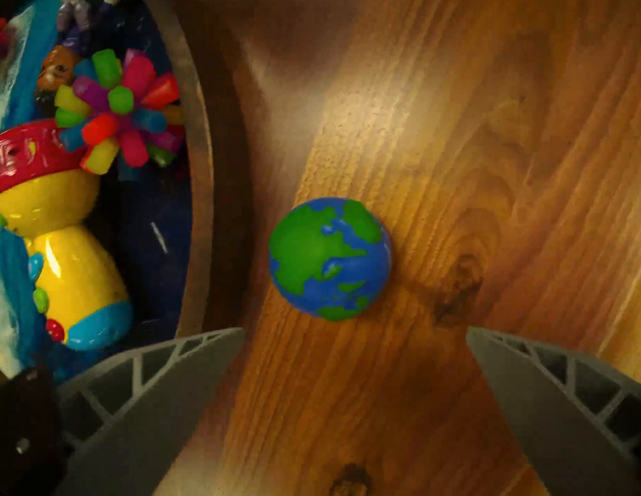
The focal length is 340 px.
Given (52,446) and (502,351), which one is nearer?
(52,446)

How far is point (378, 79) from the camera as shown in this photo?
0.193 m

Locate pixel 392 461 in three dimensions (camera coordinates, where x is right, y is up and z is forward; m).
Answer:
(0.049, -0.150, 0.224)

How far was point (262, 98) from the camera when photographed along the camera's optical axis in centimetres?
21.4

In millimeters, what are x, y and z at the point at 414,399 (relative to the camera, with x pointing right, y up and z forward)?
(61, -100, 214)

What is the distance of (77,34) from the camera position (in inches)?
7.78

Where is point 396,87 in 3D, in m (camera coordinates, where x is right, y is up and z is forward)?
(0.044, 0.095, 0.191)

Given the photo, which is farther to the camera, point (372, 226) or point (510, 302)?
point (510, 302)

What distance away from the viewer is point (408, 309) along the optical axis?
0.679 feet

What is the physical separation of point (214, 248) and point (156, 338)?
0.106 meters

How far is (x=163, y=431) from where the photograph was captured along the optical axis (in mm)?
78

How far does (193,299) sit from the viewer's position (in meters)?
0.194

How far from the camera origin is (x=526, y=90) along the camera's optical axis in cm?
17.2

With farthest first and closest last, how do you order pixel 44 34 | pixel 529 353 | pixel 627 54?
pixel 44 34
pixel 627 54
pixel 529 353

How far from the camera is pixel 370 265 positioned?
0.156 m

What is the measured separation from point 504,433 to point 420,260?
0.426 ft

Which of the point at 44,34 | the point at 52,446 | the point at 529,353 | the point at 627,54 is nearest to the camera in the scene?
the point at 52,446

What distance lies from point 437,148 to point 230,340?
15.4 centimetres

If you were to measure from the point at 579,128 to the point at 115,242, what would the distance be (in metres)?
0.313

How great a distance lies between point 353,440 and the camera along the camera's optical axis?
0.754ft

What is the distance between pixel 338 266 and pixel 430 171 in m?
0.089

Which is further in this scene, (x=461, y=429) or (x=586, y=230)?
(x=461, y=429)
